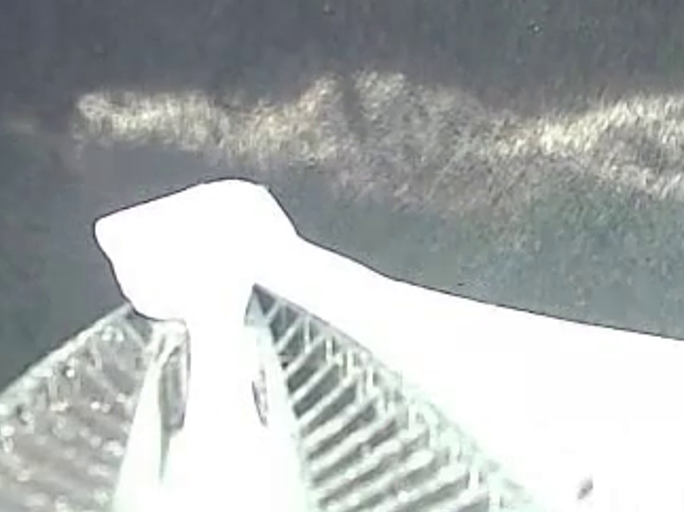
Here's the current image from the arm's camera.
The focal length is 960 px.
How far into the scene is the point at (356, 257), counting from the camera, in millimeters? 239 millimeters
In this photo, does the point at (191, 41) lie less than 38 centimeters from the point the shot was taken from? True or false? True
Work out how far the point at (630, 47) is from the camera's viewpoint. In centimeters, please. 23.9 centimeters
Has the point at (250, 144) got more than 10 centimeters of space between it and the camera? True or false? True
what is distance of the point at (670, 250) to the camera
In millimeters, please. 242 millimeters
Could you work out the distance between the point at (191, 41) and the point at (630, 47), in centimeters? 10.9 centimeters
